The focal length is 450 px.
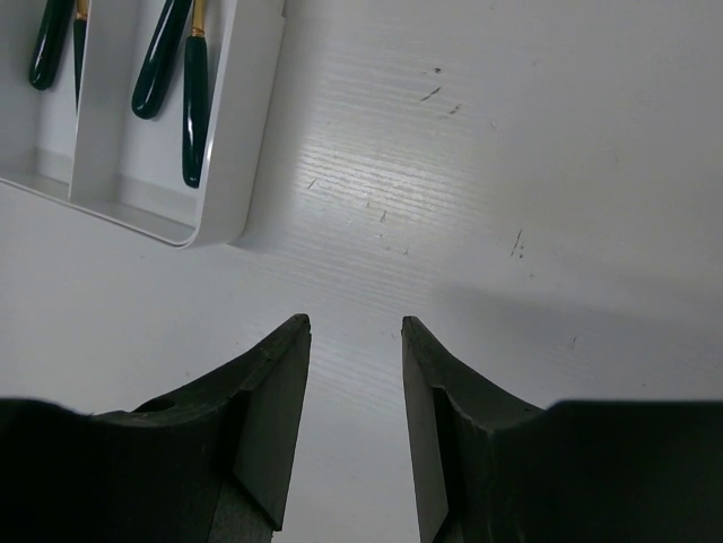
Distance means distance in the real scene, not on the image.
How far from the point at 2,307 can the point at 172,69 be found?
26.6 centimetres

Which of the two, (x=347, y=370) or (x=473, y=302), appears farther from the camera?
(x=347, y=370)

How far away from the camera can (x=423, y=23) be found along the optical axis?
221 mm

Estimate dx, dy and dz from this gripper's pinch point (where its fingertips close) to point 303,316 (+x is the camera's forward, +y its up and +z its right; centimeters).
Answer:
(0.2, 0.3, -1.7)

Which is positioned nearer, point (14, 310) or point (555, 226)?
point (555, 226)

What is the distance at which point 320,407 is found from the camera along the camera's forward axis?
271 mm

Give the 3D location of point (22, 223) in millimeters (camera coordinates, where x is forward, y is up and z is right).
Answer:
(349, 36, -278)

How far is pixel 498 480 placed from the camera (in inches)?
1.84

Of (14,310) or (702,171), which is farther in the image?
(14,310)

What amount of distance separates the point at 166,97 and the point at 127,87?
0.104 feet

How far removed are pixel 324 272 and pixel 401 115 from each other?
96 mm

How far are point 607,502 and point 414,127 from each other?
219mm

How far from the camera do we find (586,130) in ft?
0.661

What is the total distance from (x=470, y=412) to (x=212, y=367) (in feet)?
0.858

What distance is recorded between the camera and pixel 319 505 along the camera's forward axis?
0.281 meters

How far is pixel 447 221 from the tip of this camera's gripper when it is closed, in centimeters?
10.2

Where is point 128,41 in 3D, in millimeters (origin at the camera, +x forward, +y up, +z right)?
(275, 142, -153)

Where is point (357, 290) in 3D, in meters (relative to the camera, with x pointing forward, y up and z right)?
(0.252, -0.012, -0.008)

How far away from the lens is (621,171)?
0.198 meters

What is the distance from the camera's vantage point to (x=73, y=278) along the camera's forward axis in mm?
336

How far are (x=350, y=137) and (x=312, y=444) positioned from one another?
186mm

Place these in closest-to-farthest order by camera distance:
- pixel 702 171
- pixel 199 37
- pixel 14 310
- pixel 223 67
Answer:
pixel 702 171, pixel 223 67, pixel 199 37, pixel 14 310

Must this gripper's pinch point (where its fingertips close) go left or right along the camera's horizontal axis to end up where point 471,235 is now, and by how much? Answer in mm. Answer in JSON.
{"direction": "right", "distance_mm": 57}

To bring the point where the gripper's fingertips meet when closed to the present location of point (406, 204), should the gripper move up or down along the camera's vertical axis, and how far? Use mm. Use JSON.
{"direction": "up", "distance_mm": 53}

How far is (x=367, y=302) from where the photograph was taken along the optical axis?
0.251 meters

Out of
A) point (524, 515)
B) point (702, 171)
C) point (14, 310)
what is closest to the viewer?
point (524, 515)

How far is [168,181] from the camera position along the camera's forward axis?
284 mm
